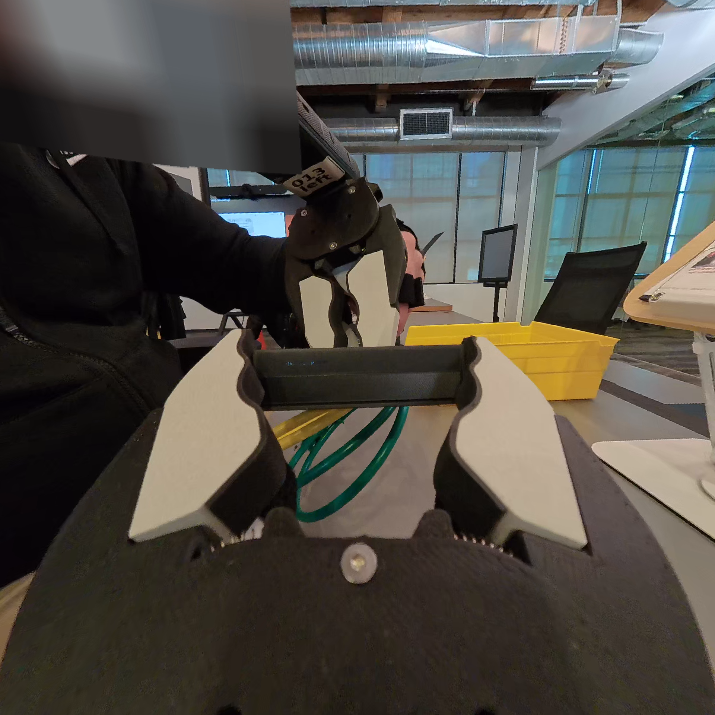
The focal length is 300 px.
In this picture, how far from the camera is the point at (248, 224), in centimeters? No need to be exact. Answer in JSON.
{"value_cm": 362}

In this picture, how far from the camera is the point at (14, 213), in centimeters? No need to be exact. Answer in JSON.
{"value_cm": 21}

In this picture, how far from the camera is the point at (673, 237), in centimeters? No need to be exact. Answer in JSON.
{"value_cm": 469}

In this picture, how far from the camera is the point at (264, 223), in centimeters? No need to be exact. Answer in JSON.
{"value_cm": 361}

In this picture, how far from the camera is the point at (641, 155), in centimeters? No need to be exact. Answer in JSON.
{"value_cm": 448}

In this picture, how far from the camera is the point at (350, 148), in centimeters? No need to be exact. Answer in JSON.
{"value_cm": 442}

